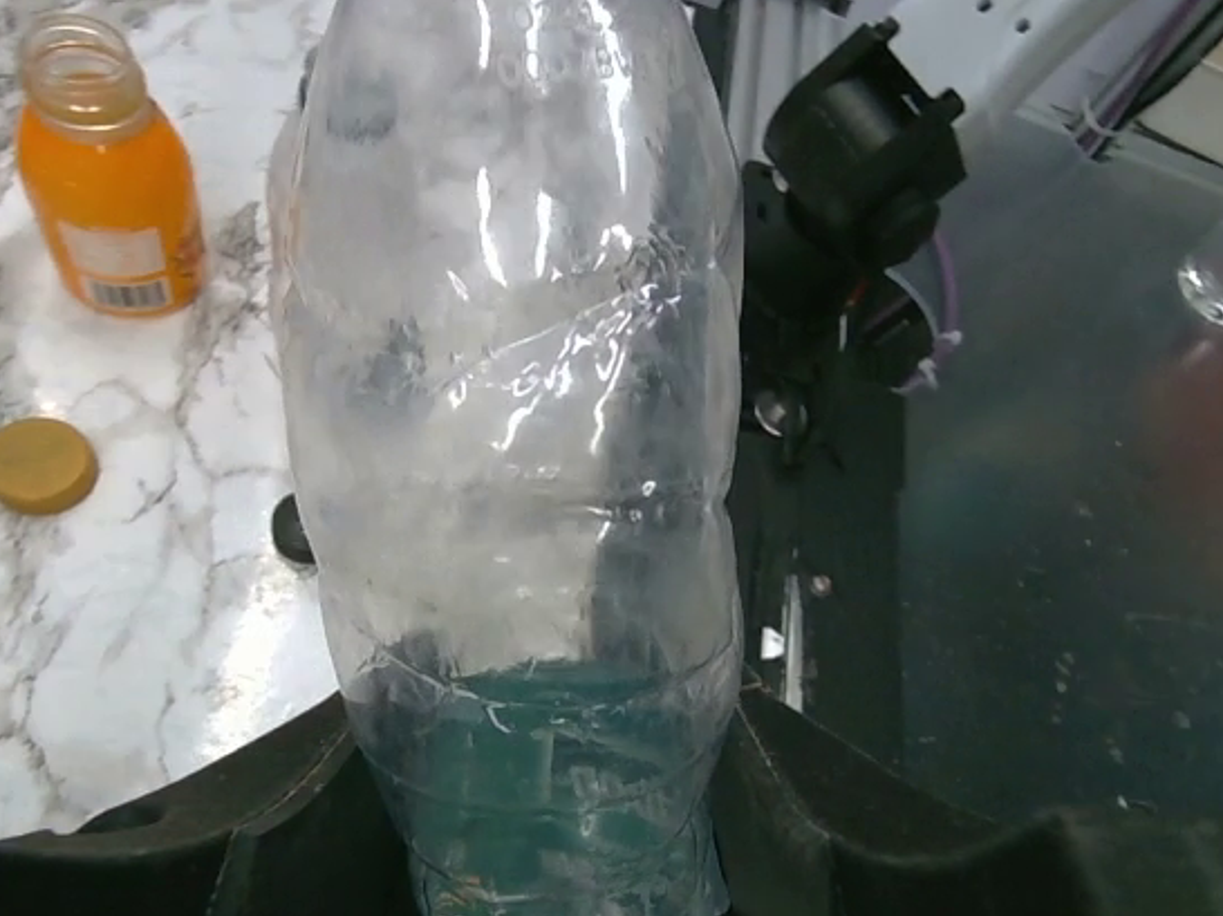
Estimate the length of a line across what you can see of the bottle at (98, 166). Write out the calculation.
Real size ≈ 6.2 cm
Edges: (27, 194), (178, 136)
Size in the image = √((178 - 27)² + (194 - 136)²) = 162 px
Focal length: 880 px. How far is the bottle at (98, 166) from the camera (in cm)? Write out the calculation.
Depth = focal length · real size / size in the image = 880 · 6.2 / 162 = 33.7 cm
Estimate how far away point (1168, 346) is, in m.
0.60
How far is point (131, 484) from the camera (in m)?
0.36
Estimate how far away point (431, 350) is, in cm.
7.8
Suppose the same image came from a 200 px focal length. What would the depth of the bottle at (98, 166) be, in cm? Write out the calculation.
Depth = focal length · real size / size in the image = 200 · 6.2 / 162 = 7.7 cm
